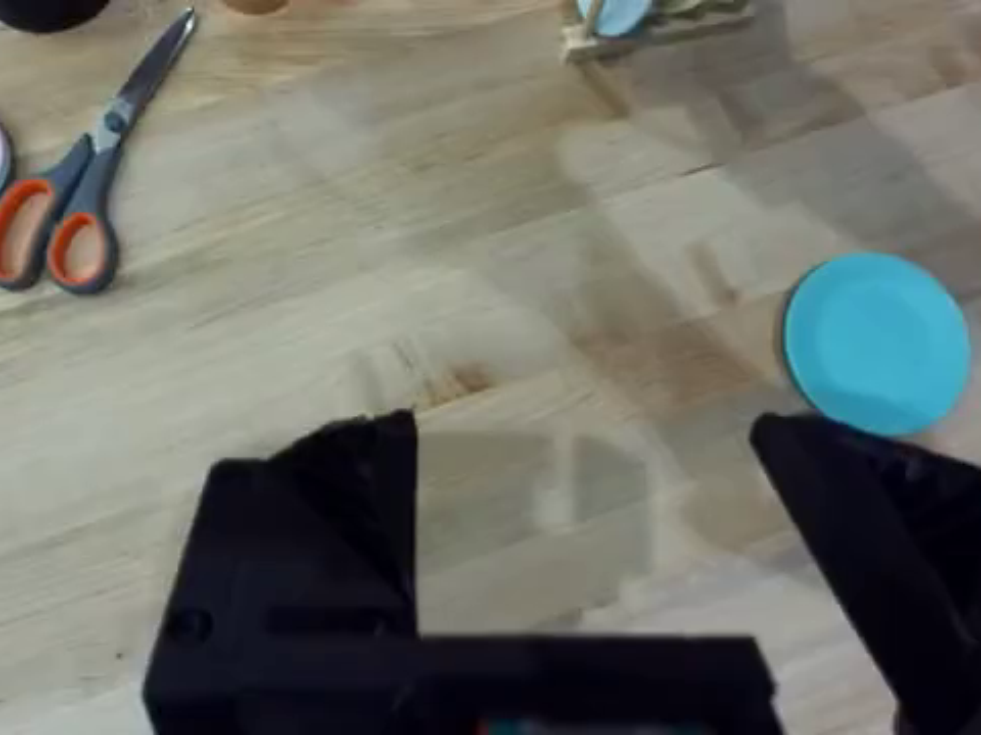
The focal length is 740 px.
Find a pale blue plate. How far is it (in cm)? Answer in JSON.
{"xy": [875, 327], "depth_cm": 46.0}
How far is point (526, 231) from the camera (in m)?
0.466
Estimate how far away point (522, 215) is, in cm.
46.7
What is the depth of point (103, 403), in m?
0.438
